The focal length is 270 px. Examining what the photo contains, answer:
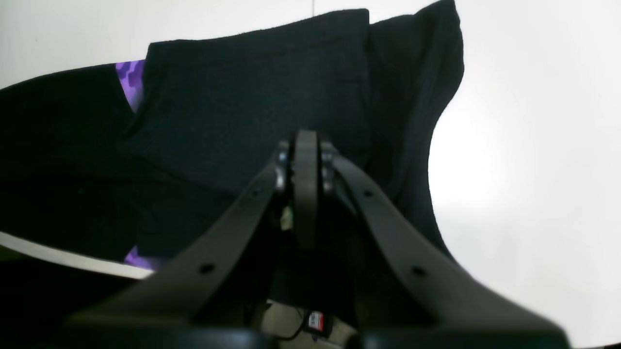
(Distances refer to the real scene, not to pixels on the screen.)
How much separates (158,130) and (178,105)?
0.085ft

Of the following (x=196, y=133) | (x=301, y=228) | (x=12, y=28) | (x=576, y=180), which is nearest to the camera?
(x=301, y=228)

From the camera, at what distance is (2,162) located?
0.239 m

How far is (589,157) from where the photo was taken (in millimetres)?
148

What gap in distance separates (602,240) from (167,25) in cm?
34.6

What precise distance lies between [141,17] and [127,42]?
0.027 metres

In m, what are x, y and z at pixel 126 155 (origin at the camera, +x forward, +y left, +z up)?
(0.223, 0.156, 0.016)

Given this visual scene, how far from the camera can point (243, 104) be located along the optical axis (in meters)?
0.195

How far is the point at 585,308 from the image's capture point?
5.90 inches

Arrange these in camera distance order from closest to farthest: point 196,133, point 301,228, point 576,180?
point 301,228 → point 576,180 → point 196,133

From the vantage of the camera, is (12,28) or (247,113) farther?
(12,28)

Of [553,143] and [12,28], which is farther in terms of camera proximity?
[12,28]

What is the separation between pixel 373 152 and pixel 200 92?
5.59 inches

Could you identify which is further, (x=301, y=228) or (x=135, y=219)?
(x=135, y=219)

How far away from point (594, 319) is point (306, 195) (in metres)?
0.189

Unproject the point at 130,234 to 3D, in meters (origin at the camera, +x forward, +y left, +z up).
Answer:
(0.228, 0.156, -0.052)

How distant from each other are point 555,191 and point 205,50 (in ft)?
0.838

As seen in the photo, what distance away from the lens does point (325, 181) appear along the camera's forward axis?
9.4 centimetres

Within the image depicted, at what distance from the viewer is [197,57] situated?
209 millimetres

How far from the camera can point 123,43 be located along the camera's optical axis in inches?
9.69

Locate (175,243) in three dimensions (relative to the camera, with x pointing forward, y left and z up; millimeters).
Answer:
(217, 111, -56)

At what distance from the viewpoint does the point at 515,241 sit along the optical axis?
0.160 m

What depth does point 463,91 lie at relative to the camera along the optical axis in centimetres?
16.5
